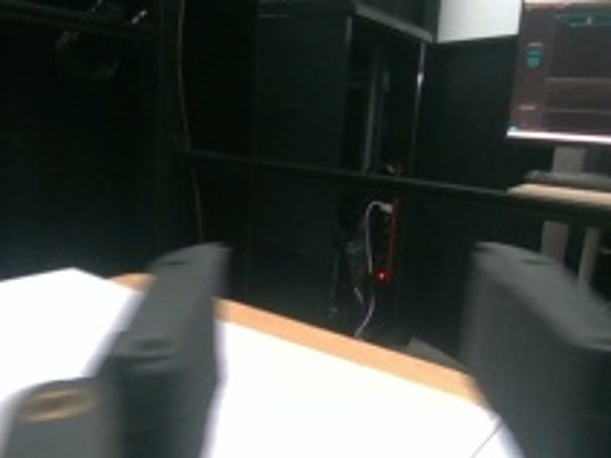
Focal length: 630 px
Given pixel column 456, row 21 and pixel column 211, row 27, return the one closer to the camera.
pixel column 211, row 27
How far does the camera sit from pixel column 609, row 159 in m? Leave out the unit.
1.73
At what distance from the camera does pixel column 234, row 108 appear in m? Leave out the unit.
1.58
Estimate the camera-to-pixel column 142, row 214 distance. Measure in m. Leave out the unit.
1.55
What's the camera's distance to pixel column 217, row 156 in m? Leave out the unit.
1.56
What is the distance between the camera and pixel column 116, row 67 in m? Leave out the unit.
1.44
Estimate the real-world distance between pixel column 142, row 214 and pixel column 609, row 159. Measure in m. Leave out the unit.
1.25
